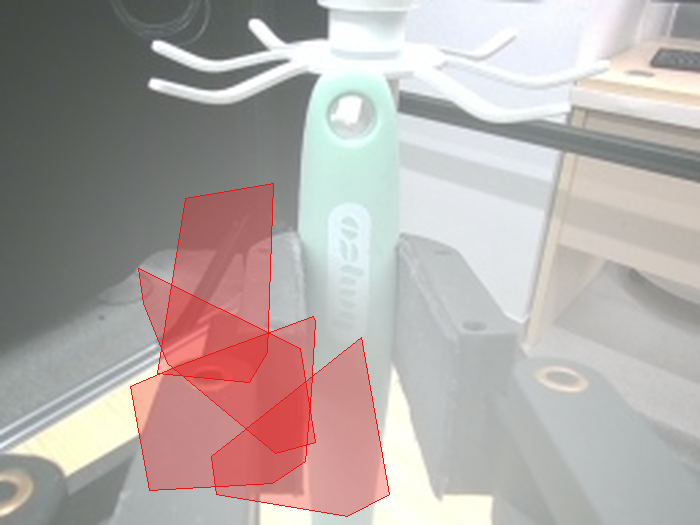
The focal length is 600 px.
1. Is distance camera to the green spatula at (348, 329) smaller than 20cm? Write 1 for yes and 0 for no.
1
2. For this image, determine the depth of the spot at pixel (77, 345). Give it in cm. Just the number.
159
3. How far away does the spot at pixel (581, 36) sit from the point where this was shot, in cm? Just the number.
131
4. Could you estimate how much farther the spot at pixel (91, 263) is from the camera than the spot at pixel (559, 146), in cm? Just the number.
50
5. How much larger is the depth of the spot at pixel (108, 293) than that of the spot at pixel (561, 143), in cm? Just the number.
72
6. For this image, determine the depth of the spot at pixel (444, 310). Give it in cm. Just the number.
8
